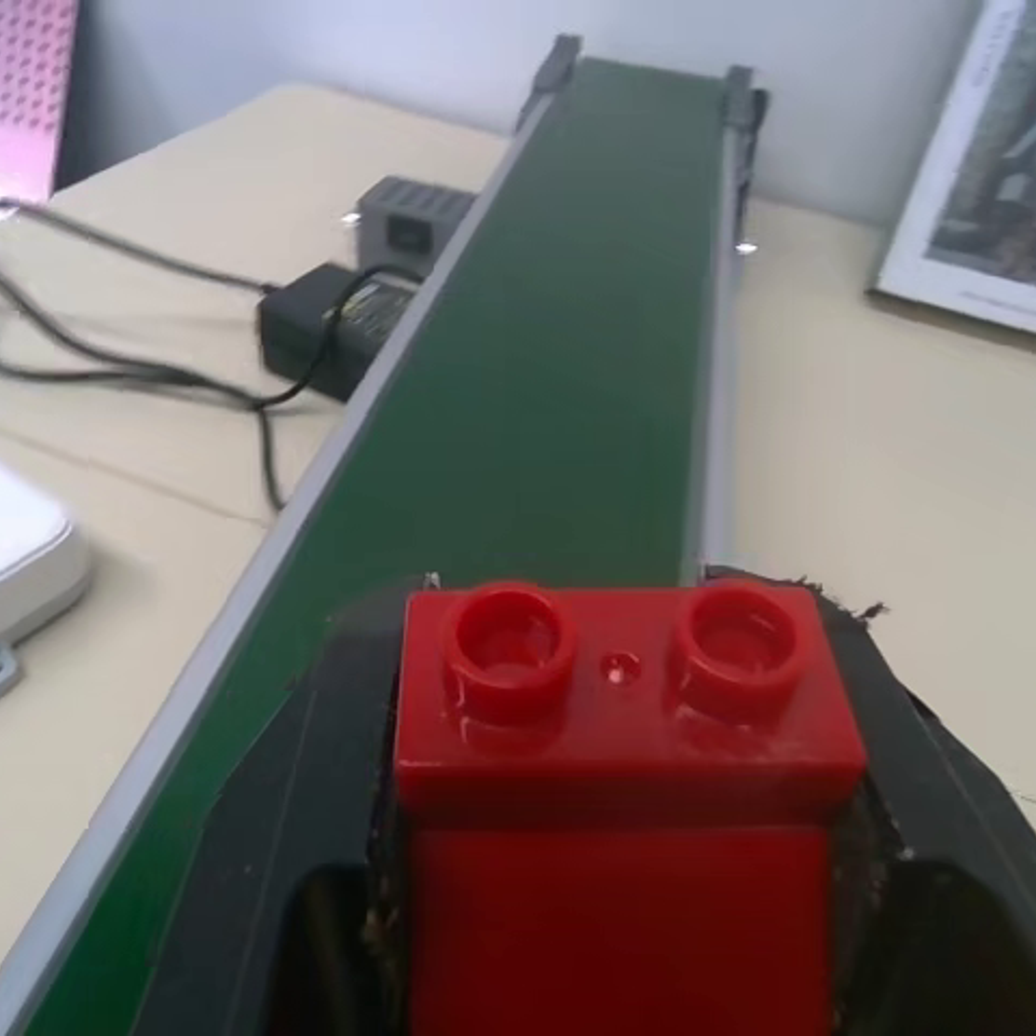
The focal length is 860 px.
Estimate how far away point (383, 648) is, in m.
0.079
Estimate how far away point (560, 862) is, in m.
0.066
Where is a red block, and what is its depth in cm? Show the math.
Location: (629, 765)
Opposite edges: (402, 809), (838, 809)
Span in pixels = 838 - 402 = 436 px
Actual span ≈ 3.4 cm
Depth = focal length * actual span / span in pixels = 860 * 3.4 / 436 = 6.7 cm
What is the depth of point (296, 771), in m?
0.064
